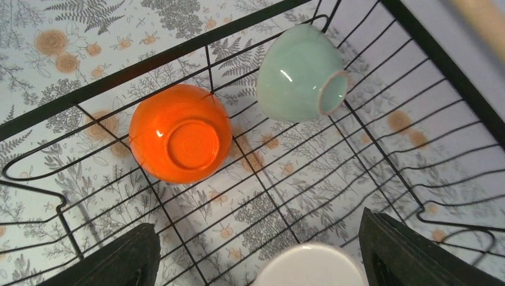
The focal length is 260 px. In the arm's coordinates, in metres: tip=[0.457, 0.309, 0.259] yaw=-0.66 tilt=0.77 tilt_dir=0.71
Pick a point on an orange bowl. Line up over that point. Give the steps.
Orange bowl: at (179, 125)
Going straight down, the gripper lands at: (227, 229)
Error right in the image ~ -0.053 m
Error up in the image ~ 0.097 m
Image right, in the arm's axes = (cos(yaw), sin(yaw)) = (cos(-0.66), sin(-0.66)) = (0.790, -0.613)
Image up, in the arm's axes = (-sin(yaw), cos(yaw)) = (0.613, 0.790)
Move = error right * image right + error up * image up = -0.053 * (0.790, -0.613) + 0.097 * (0.613, 0.790) = (0.018, 0.109) m
New position = tip + move = (0.457, 0.309) + (0.018, 0.109) = (0.475, 0.418) m
Length of the move = sqrt(0.018**2 + 0.109**2) = 0.110 m
Lined up before moving (within 0.02 m)? 0.110 >= 0.02, so no
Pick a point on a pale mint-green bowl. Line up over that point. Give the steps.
Pale mint-green bowl: at (302, 83)
Going straight down, the gripper lands at: (227, 229)
Error right in the image ~ 0.071 m
Error up in the image ~ 0.150 m
Image right, in the arm's axes = (cos(yaw), sin(yaw)) = (cos(-0.66), sin(-0.66)) = (0.790, -0.613)
Image up, in the arm's axes = (-sin(yaw), cos(yaw)) = (0.613, 0.790)
Move = error right * image right + error up * image up = 0.071 * (0.790, -0.613) + 0.150 * (0.613, 0.790) = (0.148, 0.075) m
New position = tip + move = (0.457, 0.309) + (0.148, 0.075) = (0.605, 0.384) m
Length of the move = sqrt(0.148**2 + 0.075**2) = 0.166 m
Lined up before moving (within 0.02 m)? 0.166 >= 0.02, so no
